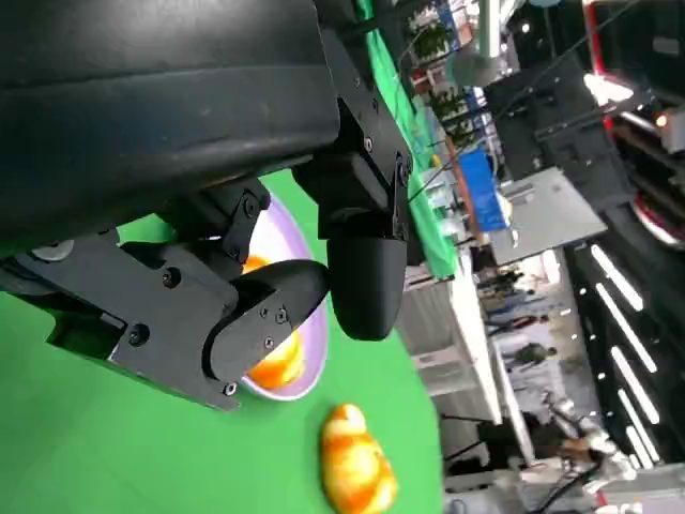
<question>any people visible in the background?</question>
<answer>yes, a few</answer>
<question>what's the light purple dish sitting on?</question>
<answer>The light purple dish is on the green surface.</answer>
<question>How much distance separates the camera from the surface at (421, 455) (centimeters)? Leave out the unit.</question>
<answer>66</answer>
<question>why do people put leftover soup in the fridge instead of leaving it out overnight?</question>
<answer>The cold slows bacteria down, so the soup stays safe to eat longer.</answer>
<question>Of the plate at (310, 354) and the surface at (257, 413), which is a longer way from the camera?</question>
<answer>plate at (310, 354)</answer>
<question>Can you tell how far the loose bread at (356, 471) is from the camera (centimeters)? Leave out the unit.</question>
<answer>38</answer>
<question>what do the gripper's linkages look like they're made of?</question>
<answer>dark metal or hard plastic</answer>
